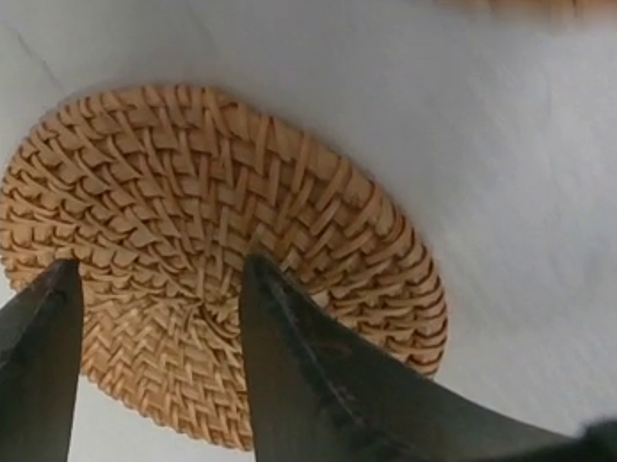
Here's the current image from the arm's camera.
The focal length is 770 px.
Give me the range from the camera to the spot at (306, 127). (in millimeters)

Depth: 137 mm.

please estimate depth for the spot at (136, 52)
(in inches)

Approximately 5.3 in.

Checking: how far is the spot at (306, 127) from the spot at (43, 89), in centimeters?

Roughly 5.3 cm.

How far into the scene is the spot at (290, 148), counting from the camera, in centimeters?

I'd say 13.8 cm.

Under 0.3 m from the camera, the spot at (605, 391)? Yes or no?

yes

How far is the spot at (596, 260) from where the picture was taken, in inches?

Close to 5.6 in.

